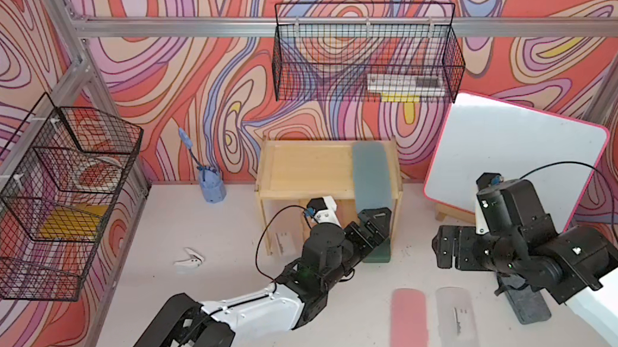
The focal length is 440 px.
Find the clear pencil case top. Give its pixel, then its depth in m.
(460, 345), 0.924 m
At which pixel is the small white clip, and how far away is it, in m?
(195, 260), 1.044 m
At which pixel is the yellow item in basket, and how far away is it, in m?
(75, 223), 0.732 m
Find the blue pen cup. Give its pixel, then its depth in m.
(212, 180), 1.130 m
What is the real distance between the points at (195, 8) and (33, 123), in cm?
38.9
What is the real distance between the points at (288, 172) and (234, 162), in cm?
32.0
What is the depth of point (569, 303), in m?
0.488
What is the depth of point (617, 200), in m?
1.013
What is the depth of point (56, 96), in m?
0.864
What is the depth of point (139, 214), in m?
1.201
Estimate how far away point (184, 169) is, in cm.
123.3
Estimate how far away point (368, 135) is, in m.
1.161
